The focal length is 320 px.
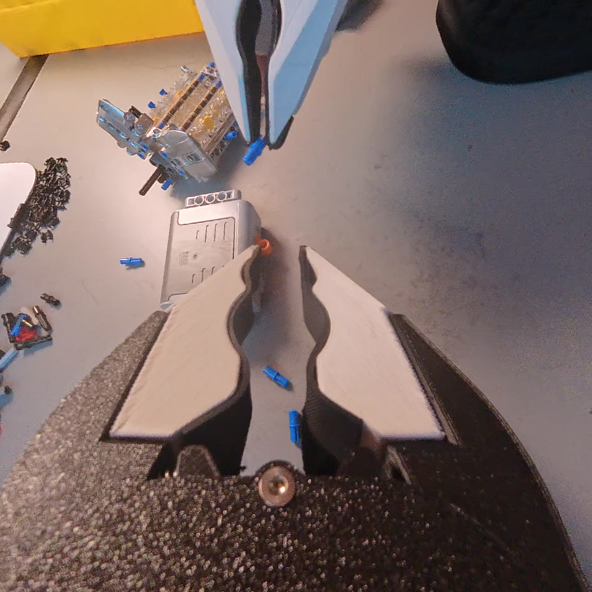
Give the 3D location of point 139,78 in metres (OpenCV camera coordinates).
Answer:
(-0.160, -0.222, 0.306)

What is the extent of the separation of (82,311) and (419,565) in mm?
253

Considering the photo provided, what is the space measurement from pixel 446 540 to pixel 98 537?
51 mm

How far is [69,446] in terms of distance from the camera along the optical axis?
2.38 inches

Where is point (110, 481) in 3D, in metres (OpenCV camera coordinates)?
(-0.033, 0.033, 0.056)

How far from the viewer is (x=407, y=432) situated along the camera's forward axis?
2.62 inches

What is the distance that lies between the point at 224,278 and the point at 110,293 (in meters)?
0.162

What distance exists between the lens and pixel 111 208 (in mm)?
256

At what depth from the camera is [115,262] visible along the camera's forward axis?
0.775 ft

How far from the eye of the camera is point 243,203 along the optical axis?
193 mm

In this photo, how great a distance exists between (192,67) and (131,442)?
13.76 inches

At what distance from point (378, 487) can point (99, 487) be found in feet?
0.157

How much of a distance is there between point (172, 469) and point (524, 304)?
0.184m

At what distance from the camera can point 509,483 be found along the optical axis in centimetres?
5.9

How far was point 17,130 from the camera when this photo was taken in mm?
319

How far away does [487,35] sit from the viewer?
0.703 feet

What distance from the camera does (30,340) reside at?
0.724ft

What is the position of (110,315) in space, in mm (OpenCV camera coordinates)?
(-133, 13, 221)
